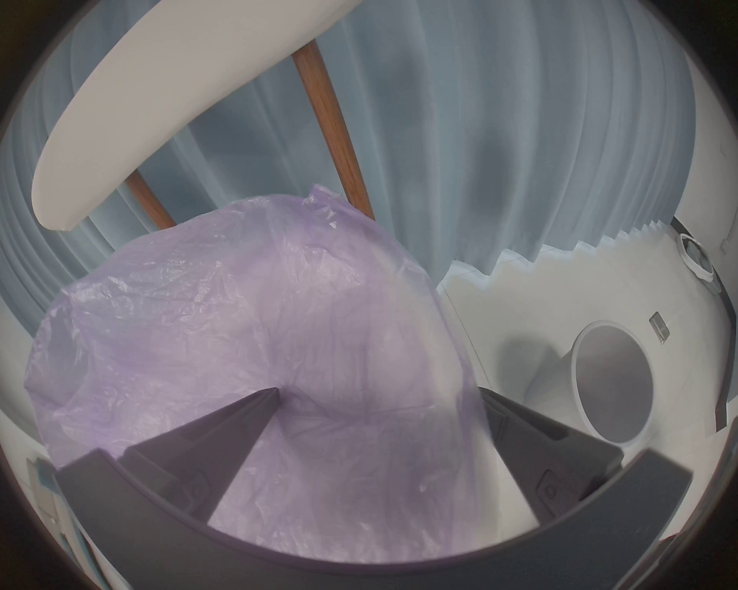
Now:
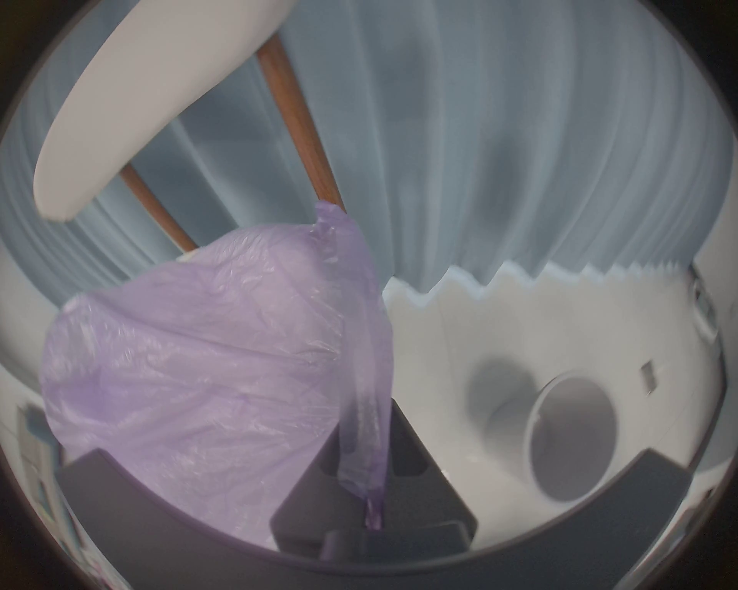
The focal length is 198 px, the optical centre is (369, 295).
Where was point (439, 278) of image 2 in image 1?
[445, 274]
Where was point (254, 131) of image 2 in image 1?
[261, 146]
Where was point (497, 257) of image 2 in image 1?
[497, 245]
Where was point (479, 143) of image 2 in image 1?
[465, 142]
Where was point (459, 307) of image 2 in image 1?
[469, 298]
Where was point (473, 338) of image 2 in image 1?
[489, 324]
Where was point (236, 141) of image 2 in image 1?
[245, 156]
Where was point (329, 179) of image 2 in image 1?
[356, 174]
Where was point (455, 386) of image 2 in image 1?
[484, 373]
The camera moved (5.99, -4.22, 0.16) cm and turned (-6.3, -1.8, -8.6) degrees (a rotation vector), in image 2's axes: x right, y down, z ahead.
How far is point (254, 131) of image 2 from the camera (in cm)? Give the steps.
Match in image 1: (261, 146)
Lens distortion: too large to triangulate
Depth by eye ≈ 26.6 cm
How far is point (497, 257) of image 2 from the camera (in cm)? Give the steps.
Match in image 1: (497, 245)
Lens distortion: too large to triangulate
Depth by eye ≈ 46.3 cm
